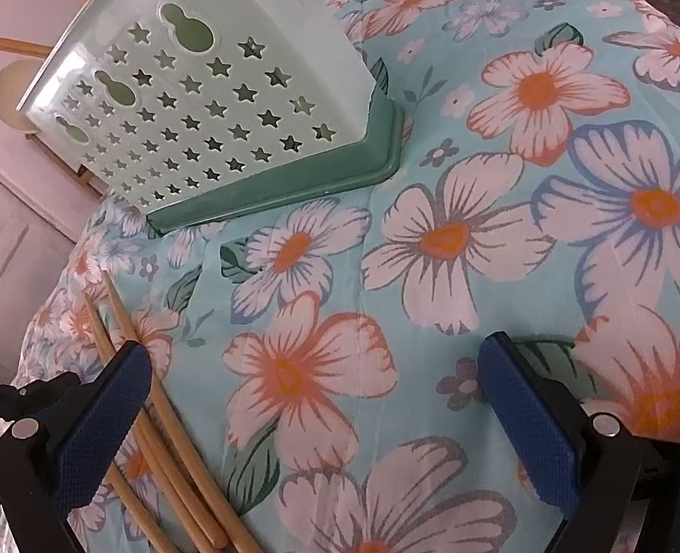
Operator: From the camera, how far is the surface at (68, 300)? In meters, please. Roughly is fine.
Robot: approximately 0.28 m
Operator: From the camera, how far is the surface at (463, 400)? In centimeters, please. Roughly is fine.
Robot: approximately 10 cm
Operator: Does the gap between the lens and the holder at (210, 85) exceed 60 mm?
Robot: yes
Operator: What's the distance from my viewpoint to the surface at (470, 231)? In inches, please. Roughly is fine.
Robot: approximately 5 in
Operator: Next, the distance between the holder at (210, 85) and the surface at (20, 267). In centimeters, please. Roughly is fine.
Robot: approximately 184 cm
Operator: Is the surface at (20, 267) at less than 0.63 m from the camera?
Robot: no
